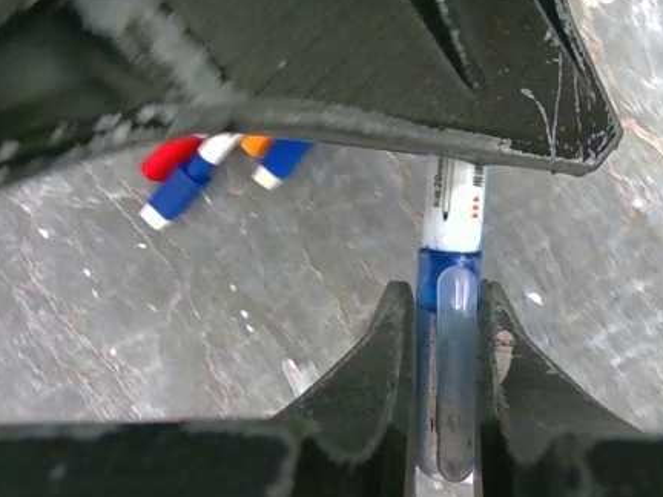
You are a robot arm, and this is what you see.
Input: Give an estimate of the distance between the surface at (206, 22) and the surface at (257, 404). Give it in m.
Output: 0.270 metres
Input: Give an estimate of the distance between the surface at (613, 175) and the surface at (212, 413). Give it in m.
Output: 0.218 metres
Input: Give an estimate of the distance between the surface at (237, 9) and the surface at (600, 203). Give it in m.
Output: 0.208 metres
Input: Checking: how far is the surface at (257, 404) from my camera right now, in m?
Output: 0.331 metres
Input: Which would the camera see as farther away: the surface at (613, 175) or the surface at (206, 22)?
Output: the surface at (613, 175)
Input: Looking at this photo, is the surface at (255, 72) or the surface at (600, 203) farther from where the picture was taken?
Output: the surface at (600, 203)
Input: Is the surface at (212, 413) more in the foreground than the surface at (237, 9)? True or false?
Output: false
